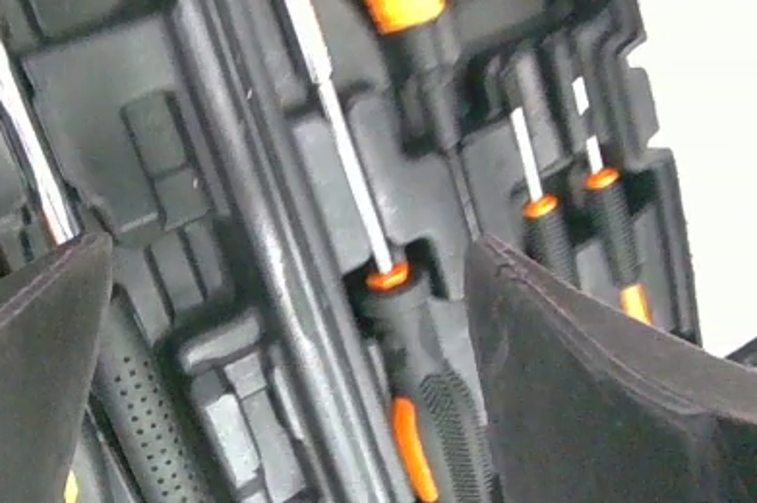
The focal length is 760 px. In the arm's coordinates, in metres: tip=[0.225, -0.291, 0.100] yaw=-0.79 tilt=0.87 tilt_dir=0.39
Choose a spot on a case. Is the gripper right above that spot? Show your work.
Case: at (175, 107)
Where the gripper would land: (189, 203)
Error right in the image ≈ -0.004 m
Error up in the image ≈ 0.028 m
Image right, in the arm's axes = (cos(yaw), sin(yaw)) = (cos(-0.79), sin(-0.79)) = (0.704, -0.710)
Image up, in the arm's axes = (-sin(yaw), cos(yaw)) = (0.710, 0.704)
Move = error right × image right + error up × image up = -0.004 × (0.704, -0.710) + 0.028 × (0.710, 0.704) = (0.017, 0.023) m
Target = tip + move = (0.225, -0.291) + (0.017, 0.023) = (0.242, -0.268) m
Distance to move = √(0.017² + 0.023²) = 0.029 m
Lined up (within 0.02 m)? 0.029 ≥ 0.02, so no
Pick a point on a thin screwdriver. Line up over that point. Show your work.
Thin screwdriver: at (605, 190)
Where the gripper would land: (189, 203)
Error right in the image ≈ 0.151 m
Error up in the image ≈ -0.004 m
Image right, in the arm's axes = (cos(yaw), sin(yaw)) = (cos(-0.79), sin(-0.79)) = (0.704, -0.710)
Image up, in the arm's axes = (-sin(yaw), cos(yaw)) = (0.710, 0.704)
Move = error right × image right + error up × image up = 0.151 × (0.704, -0.710) + (-0.004) × (0.710, 0.704) = (0.103, -0.110) m
Target = tip + move = (0.225, -0.291) + (0.103, -0.110) = (0.328, -0.401) m
Distance to move = √(0.103² + (-0.110)²) = 0.151 m
Already lined up (within 0.02 m)? 0.151 ≥ 0.02, so no
